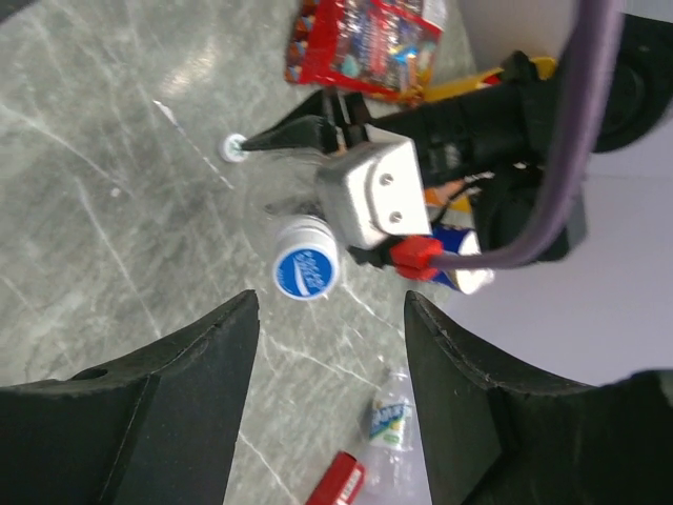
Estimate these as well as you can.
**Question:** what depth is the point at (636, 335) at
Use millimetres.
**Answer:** 625 mm.

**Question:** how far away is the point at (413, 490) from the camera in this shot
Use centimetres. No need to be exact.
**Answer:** 64 cm.

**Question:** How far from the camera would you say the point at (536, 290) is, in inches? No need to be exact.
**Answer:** 30 in.

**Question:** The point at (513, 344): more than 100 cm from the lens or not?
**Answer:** Nope.

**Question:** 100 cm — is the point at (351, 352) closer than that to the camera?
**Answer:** Yep.

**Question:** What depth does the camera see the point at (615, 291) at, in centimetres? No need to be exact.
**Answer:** 68 cm.

